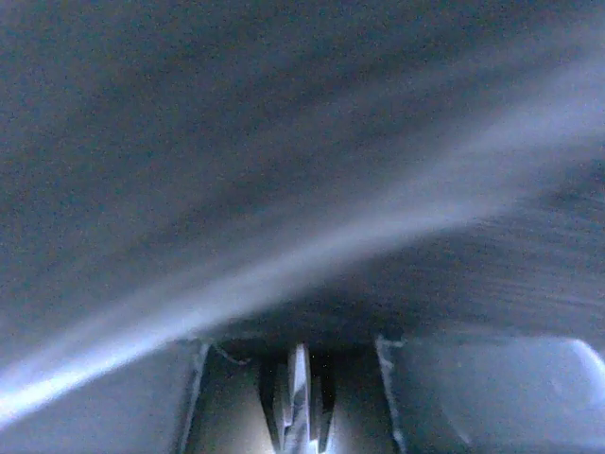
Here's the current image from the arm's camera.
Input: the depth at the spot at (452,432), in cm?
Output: The camera is 3 cm from the spot at (452,432).
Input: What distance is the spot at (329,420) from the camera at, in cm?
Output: The spot at (329,420) sits about 6 cm away.
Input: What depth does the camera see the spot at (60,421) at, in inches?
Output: 1 in from the camera.
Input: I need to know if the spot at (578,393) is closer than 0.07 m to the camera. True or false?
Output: true
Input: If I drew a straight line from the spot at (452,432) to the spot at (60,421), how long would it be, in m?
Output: About 0.03 m, straight-line.
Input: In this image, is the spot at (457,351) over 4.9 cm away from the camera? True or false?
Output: false
